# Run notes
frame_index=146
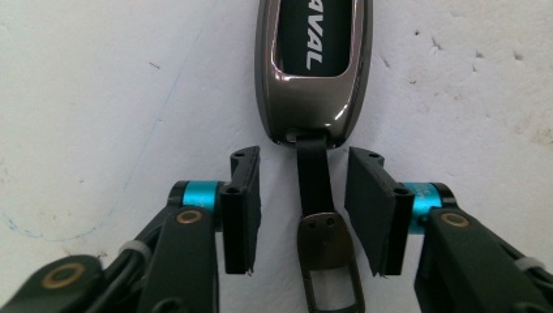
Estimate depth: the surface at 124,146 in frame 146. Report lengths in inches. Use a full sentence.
The distance between the lens and the surface at 124,146 in frame 146 is 4.7 inches.
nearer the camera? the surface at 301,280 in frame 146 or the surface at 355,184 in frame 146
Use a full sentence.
Looking at the surface at 301,280 in frame 146 and the surface at 355,184 in frame 146, what sits nearer the lens is the surface at 355,184 in frame 146.
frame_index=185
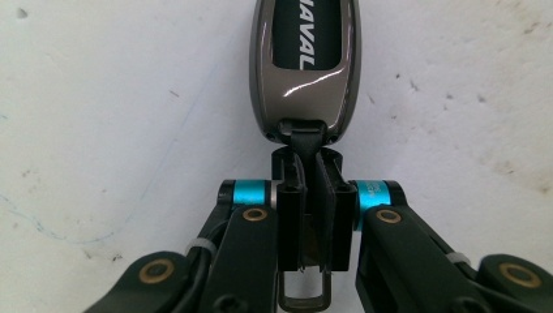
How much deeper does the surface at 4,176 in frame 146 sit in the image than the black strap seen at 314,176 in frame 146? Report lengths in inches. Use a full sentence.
From the viewpoint, the surface at 4,176 in frame 146 is farther than the black strap seen at 314,176 in frame 146 by approximately 1.4 inches.
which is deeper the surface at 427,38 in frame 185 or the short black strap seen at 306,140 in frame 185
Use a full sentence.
Out of the surface at 427,38 in frame 185 and the short black strap seen at 306,140 in frame 185, the one further from the camera is the surface at 427,38 in frame 185.
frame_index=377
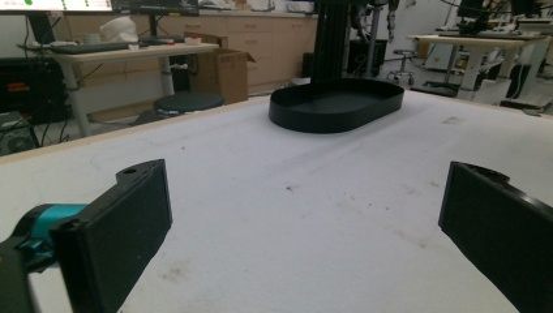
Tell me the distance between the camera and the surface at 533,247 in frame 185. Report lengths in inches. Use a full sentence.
The depth of the surface at 533,247 in frame 185 is 4.7 inches.
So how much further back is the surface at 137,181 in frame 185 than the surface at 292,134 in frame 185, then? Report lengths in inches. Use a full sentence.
The extra depth of the surface at 137,181 in frame 185 over the surface at 292,134 in frame 185 is 1.8 inches.
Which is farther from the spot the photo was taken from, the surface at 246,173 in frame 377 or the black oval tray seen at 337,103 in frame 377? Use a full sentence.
Given the surface at 246,173 in frame 377 and the black oval tray seen at 337,103 in frame 377, the farther one from the lens is the black oval tray seen at 337,103 in frame 377.
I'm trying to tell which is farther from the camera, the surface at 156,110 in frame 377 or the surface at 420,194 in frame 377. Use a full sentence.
Looking at the surface at 156,110 in frame 377 and the surface at 420,194 in frame 377, the one further back is the surface at 156,110 in frame 377.
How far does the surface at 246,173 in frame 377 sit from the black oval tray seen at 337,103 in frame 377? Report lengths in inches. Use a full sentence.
A straight line from the black oval tray seen at 337,103 in frame 377 to the surface at 246,173 in frame 377 would be 12.8 inches long.
